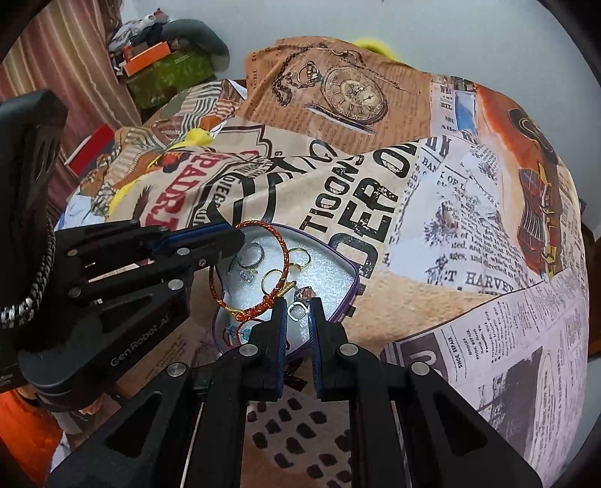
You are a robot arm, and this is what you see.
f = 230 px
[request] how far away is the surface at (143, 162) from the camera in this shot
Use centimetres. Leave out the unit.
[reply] 56
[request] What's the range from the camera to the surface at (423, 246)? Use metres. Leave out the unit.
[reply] 0.17
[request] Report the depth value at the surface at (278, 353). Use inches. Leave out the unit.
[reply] 3
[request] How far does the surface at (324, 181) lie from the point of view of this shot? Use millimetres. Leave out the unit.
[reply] 205
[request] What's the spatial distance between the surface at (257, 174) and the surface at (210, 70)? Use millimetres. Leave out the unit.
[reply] 1551
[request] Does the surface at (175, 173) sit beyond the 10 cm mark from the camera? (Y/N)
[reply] Y
